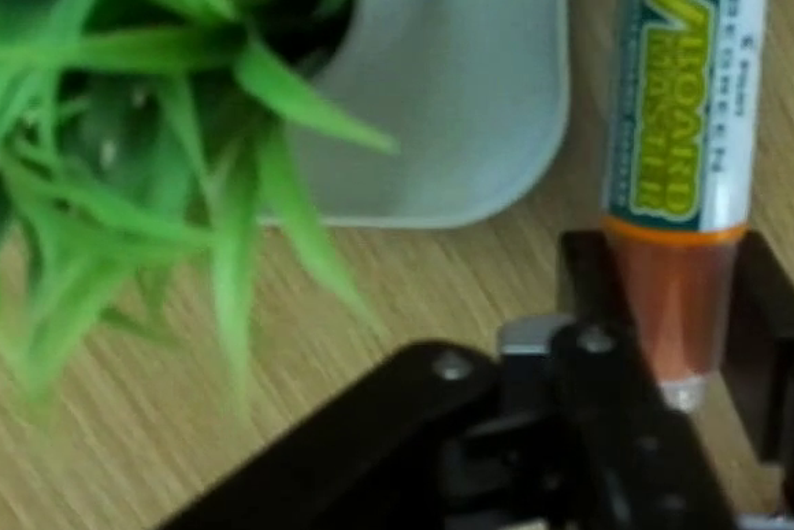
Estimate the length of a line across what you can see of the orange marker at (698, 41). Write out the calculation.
Actual size ≈ 2.0 cm
Edge pixels: (619, 35), (759, 46)
Apparent size = √((759 - 619)² + (46 - 35)²) = 140 px
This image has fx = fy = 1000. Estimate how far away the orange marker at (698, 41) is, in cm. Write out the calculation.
Distance from the camera = focal length · actual size / apparent size = 1000 · 2.0 / 140 = 14.3 cm
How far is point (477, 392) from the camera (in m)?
0.116
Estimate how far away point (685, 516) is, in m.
0.088
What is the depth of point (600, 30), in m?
0.164
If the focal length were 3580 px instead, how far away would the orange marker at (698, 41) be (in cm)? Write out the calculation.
Distance from the camera = focal length · actual size / apparent size = 3580 · 2.0 / 140 = 51.1 cm
